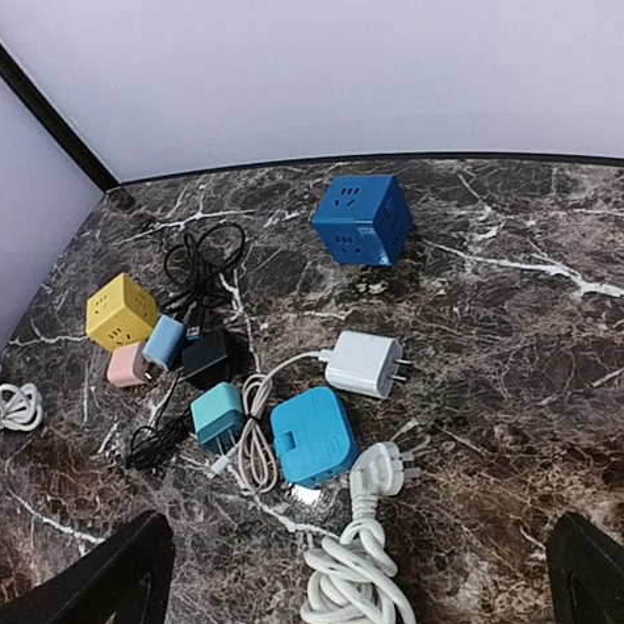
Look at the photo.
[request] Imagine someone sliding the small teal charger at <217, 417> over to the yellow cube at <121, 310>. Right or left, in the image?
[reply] left
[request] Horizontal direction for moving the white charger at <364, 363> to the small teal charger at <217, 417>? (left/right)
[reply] left
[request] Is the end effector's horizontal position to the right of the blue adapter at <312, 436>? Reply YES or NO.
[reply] YES
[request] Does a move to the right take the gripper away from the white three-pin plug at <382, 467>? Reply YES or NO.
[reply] NO
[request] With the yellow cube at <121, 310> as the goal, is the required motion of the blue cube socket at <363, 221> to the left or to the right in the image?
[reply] left
